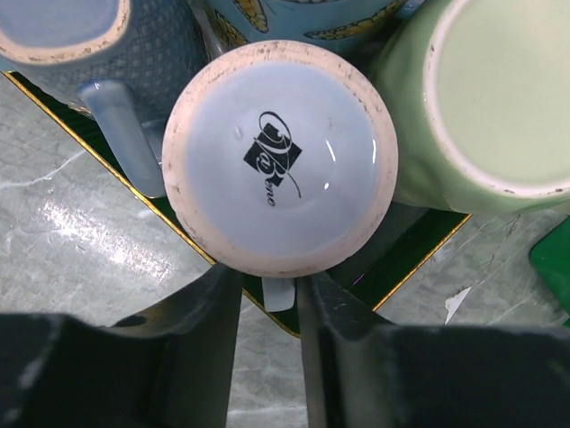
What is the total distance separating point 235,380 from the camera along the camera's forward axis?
0.697 ft

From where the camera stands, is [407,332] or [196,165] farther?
[196,165]

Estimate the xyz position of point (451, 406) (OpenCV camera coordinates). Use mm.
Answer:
(14, 16, 30)

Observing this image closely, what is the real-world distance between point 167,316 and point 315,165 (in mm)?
56

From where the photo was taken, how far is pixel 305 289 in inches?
4.15

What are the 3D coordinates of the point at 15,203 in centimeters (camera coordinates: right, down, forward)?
(-14.3, -0.6, 18.5)

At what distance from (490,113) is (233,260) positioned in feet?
0.292

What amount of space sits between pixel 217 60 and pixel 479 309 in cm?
21.8

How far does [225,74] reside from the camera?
3.74 inches

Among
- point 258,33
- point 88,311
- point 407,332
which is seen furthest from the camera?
point 88,311

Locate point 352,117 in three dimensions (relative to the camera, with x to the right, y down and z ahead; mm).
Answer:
(19, -27, 99)

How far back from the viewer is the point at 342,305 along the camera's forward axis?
88 mm

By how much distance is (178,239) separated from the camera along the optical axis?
19.7cm

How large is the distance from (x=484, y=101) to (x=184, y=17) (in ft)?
0.340

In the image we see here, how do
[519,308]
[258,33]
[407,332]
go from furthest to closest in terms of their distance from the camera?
[519,308] → [258,33] → [407,332]

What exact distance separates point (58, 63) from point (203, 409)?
97 millimetres

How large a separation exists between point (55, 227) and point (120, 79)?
11.8 centimetres

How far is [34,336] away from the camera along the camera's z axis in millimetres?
33

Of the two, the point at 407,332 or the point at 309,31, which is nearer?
the point at 407,332

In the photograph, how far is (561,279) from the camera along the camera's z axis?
0.202 meters

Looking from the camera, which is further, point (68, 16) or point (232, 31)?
point (232, 31)

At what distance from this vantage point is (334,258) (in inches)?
4.09

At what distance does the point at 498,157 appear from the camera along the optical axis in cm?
10.7
